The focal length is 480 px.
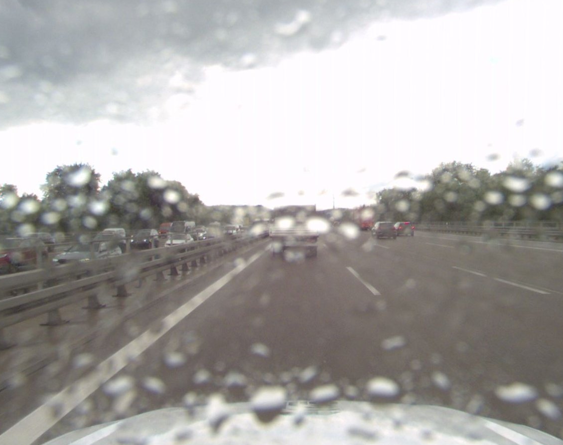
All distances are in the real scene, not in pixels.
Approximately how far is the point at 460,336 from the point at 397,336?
83cm

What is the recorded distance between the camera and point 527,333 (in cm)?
641

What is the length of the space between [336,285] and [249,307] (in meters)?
3.45

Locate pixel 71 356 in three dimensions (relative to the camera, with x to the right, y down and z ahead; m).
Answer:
(-2.42, 1.53, 5.68)

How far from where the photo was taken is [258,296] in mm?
10036

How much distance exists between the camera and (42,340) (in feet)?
20.3

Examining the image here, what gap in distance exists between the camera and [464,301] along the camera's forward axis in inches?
353

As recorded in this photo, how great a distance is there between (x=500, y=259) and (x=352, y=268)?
6895mm

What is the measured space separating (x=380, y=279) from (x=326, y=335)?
6.73 meters

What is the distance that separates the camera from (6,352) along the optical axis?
18.5 ft

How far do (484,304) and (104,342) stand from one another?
6.45 metres

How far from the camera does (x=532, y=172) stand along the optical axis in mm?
75301

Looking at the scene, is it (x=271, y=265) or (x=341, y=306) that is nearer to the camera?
(x=341, y=306)

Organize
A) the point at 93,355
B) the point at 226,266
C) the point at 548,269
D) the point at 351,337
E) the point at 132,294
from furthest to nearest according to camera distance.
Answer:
the point at 226,266, the point at 548,269, the point at 132,294, the point at 351,337, the point at 93,355

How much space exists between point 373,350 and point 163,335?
287cm

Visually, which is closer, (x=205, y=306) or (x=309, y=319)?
(x=309, y=319)

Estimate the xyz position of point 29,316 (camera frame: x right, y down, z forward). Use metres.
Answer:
(-3.08, 1.14, 6.01)

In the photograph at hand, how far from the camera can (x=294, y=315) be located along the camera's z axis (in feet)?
26.2

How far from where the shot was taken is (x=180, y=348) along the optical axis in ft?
19.6

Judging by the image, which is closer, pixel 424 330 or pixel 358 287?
pixel 424 330

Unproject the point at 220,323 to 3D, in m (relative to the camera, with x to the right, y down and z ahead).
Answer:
(-0.91, 1.50, 7.33)

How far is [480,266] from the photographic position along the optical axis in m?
15.9

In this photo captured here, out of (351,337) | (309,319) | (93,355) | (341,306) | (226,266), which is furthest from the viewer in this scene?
(226,266)
